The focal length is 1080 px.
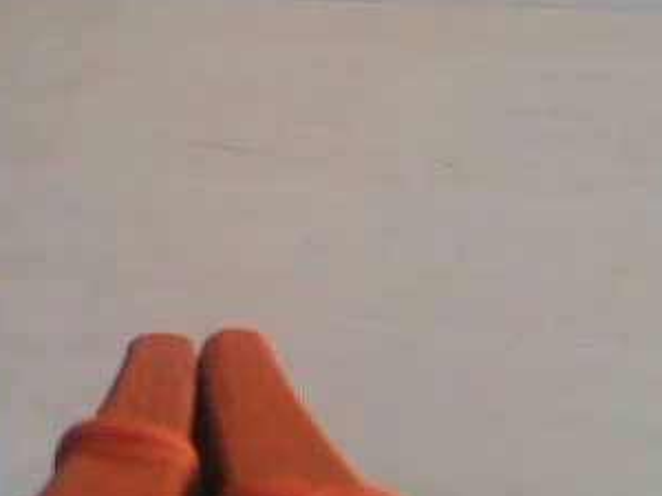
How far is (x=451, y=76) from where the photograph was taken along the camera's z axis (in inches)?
24.33

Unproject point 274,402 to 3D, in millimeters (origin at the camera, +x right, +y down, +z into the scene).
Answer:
(-5, 14, 101)

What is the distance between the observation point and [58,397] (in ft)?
1.492

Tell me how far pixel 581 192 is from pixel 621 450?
14.6cm

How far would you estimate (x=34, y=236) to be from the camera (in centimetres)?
51.3

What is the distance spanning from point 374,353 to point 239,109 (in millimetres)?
171

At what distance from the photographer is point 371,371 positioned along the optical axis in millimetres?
478

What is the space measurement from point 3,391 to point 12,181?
0.127m

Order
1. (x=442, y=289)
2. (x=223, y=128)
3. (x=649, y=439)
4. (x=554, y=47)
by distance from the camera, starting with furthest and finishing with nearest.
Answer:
(x=554, y=47) → (x=223, y=128) → (x=442, y=289) → (x=649, y=439)

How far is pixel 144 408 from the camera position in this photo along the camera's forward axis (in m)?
0.098

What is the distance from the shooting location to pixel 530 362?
0.489 meters

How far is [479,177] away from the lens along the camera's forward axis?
564 mm

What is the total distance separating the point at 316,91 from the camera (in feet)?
1.973

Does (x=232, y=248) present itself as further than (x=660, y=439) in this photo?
Yes

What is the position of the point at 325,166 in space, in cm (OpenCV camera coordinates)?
(-0.3, -4.2, 56.1)

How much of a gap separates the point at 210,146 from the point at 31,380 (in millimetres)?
165

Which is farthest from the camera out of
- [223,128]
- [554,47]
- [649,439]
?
[554,47]

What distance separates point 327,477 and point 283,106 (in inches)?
20.10

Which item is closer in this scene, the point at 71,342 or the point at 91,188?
the point at 71,342

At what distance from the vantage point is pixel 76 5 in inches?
25.26

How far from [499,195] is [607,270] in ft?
0.204

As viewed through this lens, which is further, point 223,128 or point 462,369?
point 223,128

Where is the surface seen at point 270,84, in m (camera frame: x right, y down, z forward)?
(-0.033, -0.091, 0.603)
